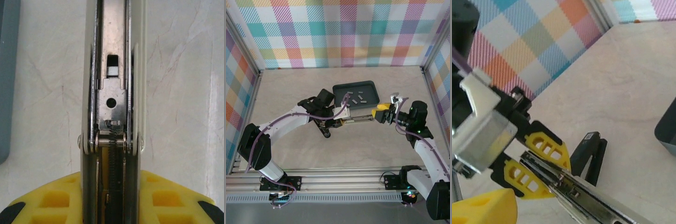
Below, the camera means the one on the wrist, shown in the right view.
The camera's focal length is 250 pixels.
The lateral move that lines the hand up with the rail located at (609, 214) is 10 millimetres right.
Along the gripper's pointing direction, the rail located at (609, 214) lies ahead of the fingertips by 60 millimetres.
